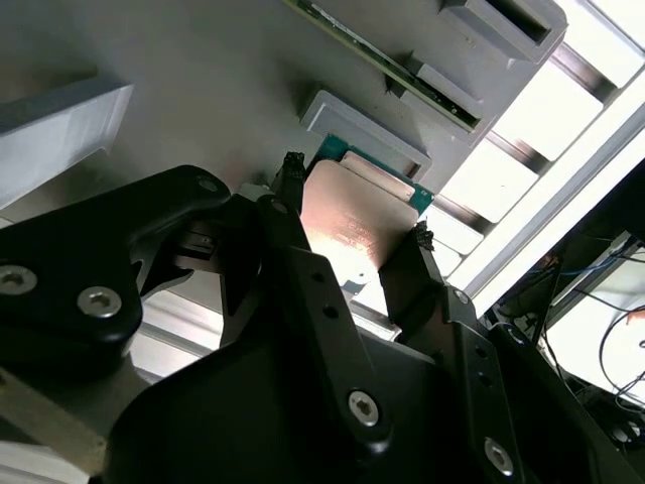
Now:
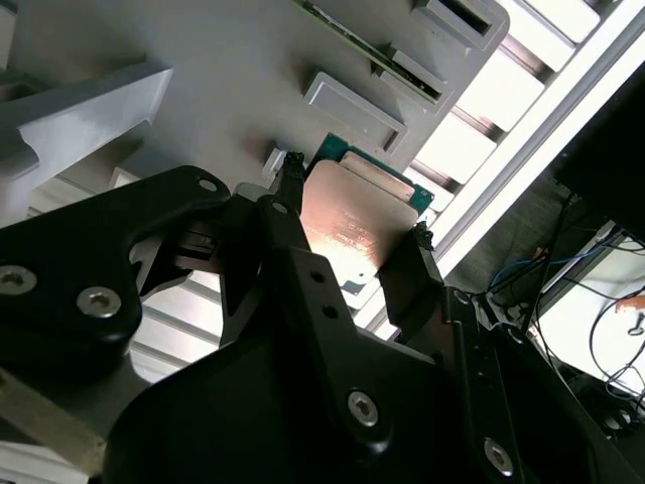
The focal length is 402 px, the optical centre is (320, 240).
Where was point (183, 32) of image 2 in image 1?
[144, 39]
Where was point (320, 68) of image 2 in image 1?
[322, 85]
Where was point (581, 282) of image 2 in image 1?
[591, 294]
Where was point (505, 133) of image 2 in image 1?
[549, 163]
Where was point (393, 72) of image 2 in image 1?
[417, 91]
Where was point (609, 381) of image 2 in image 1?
[619, 394]
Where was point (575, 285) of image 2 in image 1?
[586, 297]
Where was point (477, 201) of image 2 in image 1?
[510, 243]
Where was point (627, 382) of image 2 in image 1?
[637, 395]
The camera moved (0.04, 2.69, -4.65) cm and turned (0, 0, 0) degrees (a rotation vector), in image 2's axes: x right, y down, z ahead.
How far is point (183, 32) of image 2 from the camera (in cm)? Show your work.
Same point in image 1: (144, 39)
Lens distortion: small
With the camera's turn undone = (144, 39) rotated by (0, 0, 0) degrees = (144, 39)
Shift in x = 144 - 183 = -39 px
Pixels from centre = 144 - 320 = -176 px
Depth = (focal length * move right - pixels from centre * move ahead) / shift = (402 * 0.04 - (-176) * (-4.65)) / (-39) = (16.08 - 818.4) / (-39) = -802.32 / (-39) = 20.6 cm
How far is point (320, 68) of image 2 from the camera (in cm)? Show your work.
Same point in image 1: (322, 85)
Lens distortion: small
With the camera's turn undone = (322, 85) rotated by (0, 0, 0) degrees = (322, 85)
Shift in y = 85 - 68 = 17 px
Pixels from centre = 85 - 240 = -155 px
Depth = (focal length * move down - pixels from centre * move ahead) / shift = (402 * 2.69 - (-155) * (-4.65)) / 17 = (1081.38 - 720.75) / 17 = 360.63 / 17 = 21.2 cm
